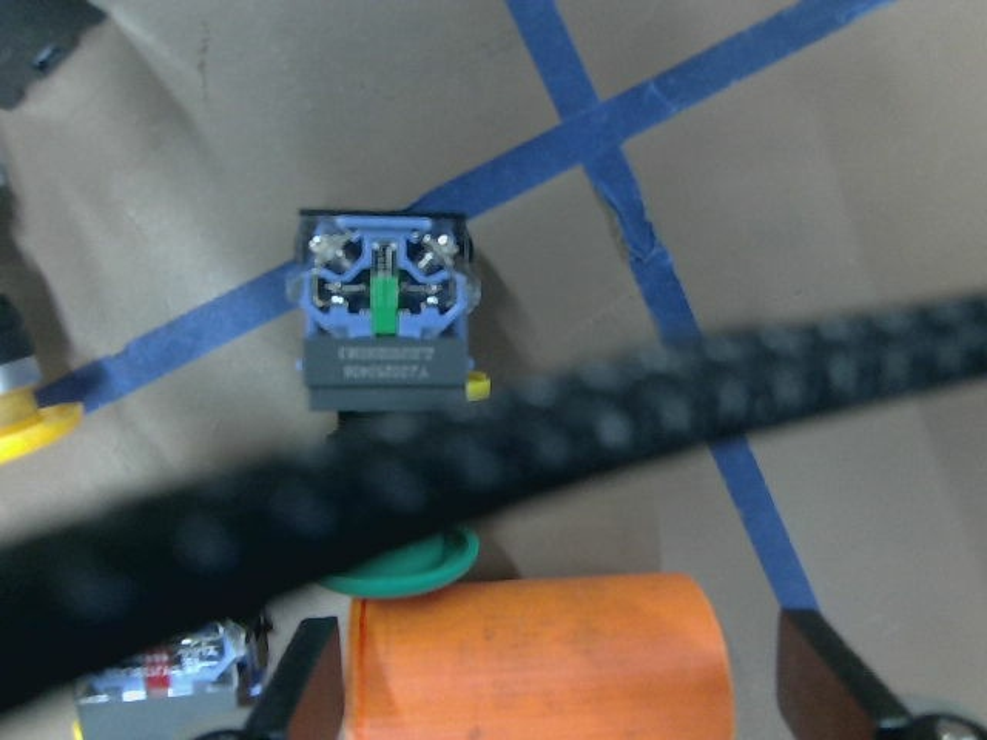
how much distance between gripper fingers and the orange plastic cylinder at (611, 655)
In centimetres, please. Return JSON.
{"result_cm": 1.4}

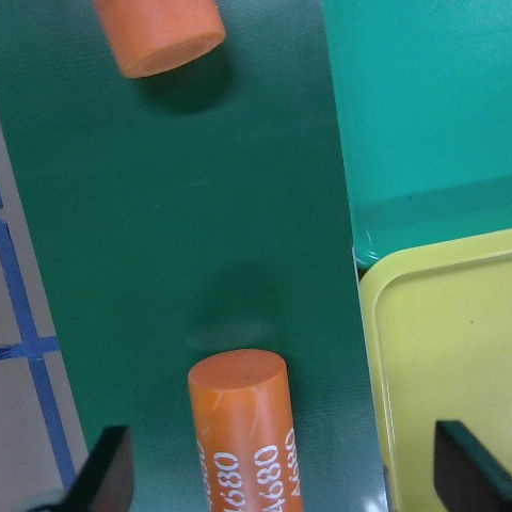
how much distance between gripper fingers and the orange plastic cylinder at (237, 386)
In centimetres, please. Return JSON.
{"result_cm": 4.6}

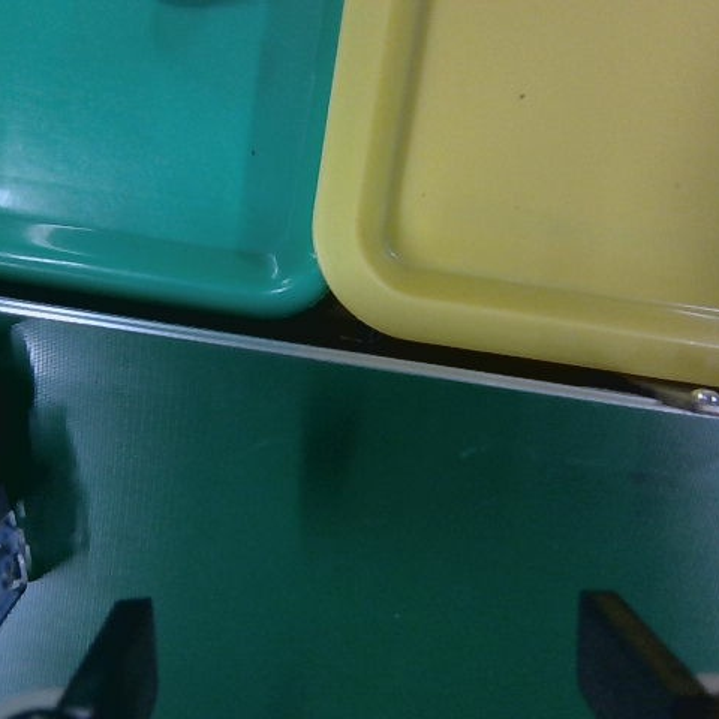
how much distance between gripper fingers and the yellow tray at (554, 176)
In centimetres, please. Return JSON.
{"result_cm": 16.5}

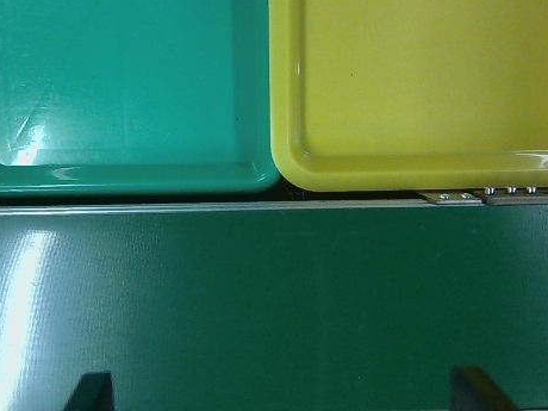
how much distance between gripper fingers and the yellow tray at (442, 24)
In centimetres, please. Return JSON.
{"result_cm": 34.8}

